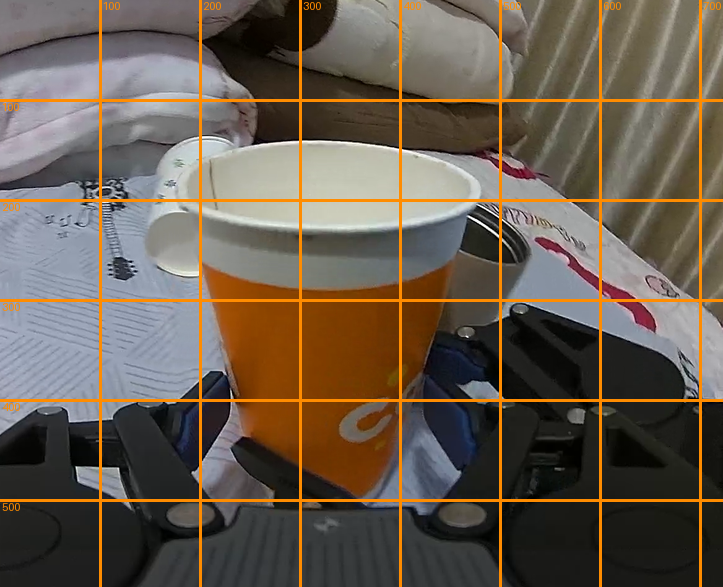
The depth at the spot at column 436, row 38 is 59.0 centimeters.
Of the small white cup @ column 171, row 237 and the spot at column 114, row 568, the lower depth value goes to the spot at column 114, row 568.
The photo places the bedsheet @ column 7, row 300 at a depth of 20.6 centimeters.
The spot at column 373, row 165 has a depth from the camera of 15.3 centimeters.
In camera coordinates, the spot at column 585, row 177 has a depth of 112.0 centimeters.
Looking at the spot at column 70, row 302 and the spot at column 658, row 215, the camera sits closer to the spot at column 70, row 302.
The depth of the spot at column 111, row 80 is 28.3 centimeters.
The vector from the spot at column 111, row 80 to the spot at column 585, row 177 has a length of 116.7 centimeters.
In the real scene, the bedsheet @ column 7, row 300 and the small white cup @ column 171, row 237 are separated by 10.9 centimeters, point to point.
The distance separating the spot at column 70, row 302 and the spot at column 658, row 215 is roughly 111.5 centimeters.
